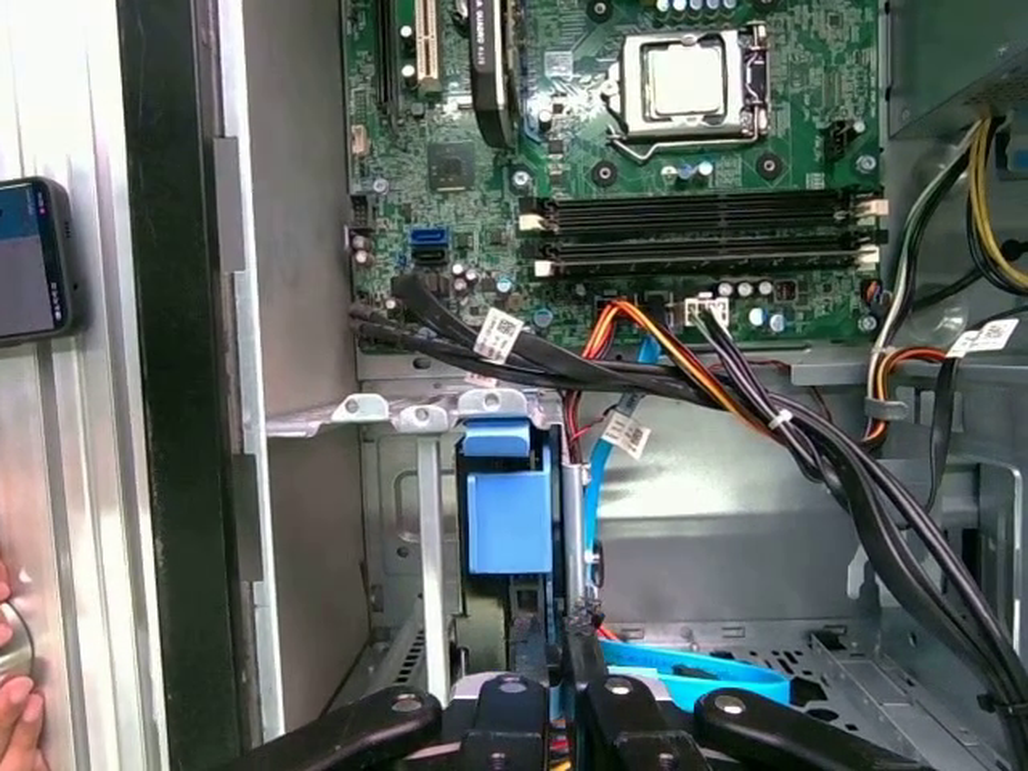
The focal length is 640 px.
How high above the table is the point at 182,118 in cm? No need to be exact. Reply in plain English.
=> It's 17 cm up.
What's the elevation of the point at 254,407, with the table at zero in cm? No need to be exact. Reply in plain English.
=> It's 17 cm up.
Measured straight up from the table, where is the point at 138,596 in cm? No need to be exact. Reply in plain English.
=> It's 0 cm up.
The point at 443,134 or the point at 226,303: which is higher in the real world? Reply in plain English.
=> The point at 226,303 is higher.
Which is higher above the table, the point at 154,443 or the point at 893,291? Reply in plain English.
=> It's the point at 154,443.
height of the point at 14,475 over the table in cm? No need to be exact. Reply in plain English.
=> Its height is 0 cm.
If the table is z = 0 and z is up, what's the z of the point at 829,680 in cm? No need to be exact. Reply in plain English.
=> It's 4 cm up.
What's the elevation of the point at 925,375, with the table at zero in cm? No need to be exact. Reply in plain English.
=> It's 5 cm up.
